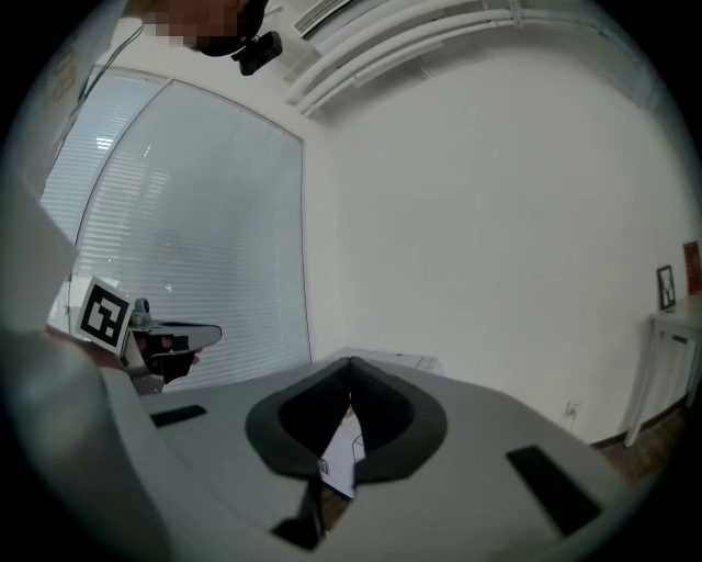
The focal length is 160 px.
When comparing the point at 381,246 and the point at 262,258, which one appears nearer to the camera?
the point at 262,258

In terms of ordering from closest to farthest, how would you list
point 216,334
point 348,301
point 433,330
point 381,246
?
point 216,334 → point 433,330 → point 381,246 → point 348,301

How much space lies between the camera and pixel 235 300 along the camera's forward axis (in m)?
0.634

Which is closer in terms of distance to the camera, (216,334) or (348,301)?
(216,334)

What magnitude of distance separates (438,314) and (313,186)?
44.50 inches

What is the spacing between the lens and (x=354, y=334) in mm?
1035

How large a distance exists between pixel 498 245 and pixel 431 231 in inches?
12.48

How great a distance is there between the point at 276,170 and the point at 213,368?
110.8 centimetres

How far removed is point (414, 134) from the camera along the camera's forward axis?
79.4 cm

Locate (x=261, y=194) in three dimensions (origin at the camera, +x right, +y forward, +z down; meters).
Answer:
(-0.493, 0.788, -0.466)

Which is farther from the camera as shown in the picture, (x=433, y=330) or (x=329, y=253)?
(x=329, y=253)

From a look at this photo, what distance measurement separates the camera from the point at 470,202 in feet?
2.091

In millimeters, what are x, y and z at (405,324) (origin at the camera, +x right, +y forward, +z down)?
(284, 833, 236)

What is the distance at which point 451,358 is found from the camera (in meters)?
0.674

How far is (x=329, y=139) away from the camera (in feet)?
4.225

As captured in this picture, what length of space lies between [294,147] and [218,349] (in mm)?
1354

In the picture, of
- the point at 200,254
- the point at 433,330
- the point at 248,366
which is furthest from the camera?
the point at 433,330

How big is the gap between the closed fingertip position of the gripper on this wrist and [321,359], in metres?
0.903

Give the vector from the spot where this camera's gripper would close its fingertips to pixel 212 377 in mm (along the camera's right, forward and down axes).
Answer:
(-555, 387, 341)

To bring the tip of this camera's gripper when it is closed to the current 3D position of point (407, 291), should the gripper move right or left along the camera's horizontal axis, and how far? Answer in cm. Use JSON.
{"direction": "right", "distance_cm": 29.9}

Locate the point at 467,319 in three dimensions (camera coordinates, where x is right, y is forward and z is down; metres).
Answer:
(0.523, 0.644, 0.181)

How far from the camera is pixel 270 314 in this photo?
0.749 meters

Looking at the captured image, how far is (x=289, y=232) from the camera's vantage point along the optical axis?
90.3cm

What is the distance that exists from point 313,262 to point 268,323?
0.431 meters

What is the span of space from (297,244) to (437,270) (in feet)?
2.533

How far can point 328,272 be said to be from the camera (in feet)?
3.499

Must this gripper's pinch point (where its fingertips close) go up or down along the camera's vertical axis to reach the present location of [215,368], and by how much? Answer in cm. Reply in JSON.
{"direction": "down", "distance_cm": 30.8}
